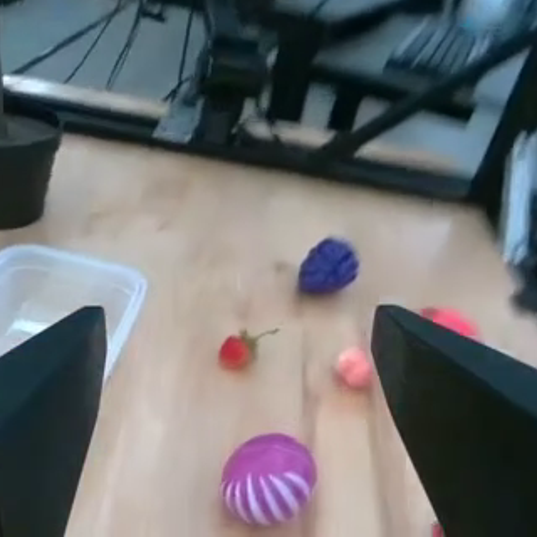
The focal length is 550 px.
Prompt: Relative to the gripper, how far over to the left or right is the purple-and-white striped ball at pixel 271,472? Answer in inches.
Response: Seen from the wrist camera, the purple-and-white striped ball at pixel 271,472 is offset from the fingertips by 1.2in right.

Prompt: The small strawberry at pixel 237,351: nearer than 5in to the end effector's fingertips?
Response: no

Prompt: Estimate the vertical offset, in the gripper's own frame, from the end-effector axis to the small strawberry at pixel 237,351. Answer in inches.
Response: The gripper's vertical error to the small strawberry at pixel 237,351, expressed in its own frame, is 6.7in down.

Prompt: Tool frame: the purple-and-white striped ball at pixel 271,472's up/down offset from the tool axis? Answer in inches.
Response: Measured in the wrist cam image, the purple-and-white striped ball at pixel 271,472's vertical distance from the end effector's aim line is 6.7in down.

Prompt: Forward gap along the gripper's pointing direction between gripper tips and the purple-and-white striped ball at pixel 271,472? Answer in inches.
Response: In the pointing direction, the distance still to close between the jaws and the purple-and-white striped ball at pixel 271,472 is 5.6in.

